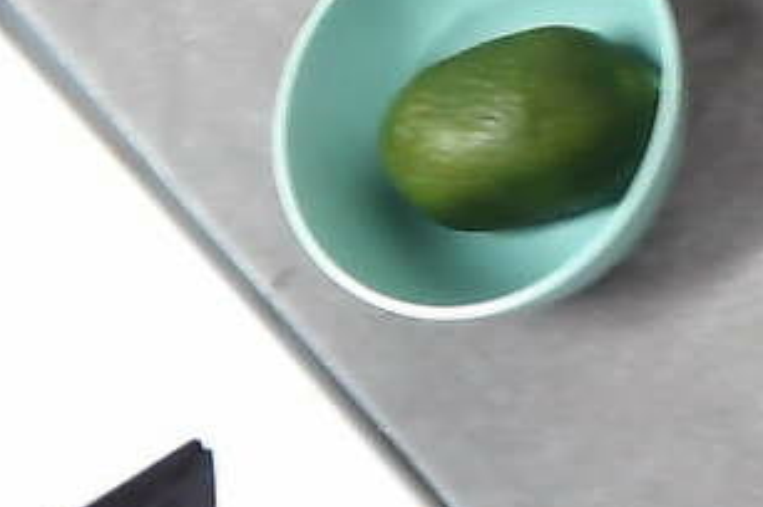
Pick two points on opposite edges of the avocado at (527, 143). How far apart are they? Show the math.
Real span ≈ 5.4 cm
Edge pixels: (501, 38), (546, 221)
Span in the image = sqrt((546 - 501)^2 + (221 - 38)^2) = 188 px
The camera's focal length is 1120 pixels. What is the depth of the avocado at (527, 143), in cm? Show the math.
Depth = focal length * real span / span in the image = 1120 * 5.4 / 188 = 32.2 cm
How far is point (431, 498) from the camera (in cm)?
33.9
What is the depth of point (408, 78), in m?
0.355
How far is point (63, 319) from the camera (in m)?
0.410
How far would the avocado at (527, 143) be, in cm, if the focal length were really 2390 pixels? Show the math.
Depth = focal length * real span / span in the image = 2390 * 5.4 / 188 = 68.6 cm
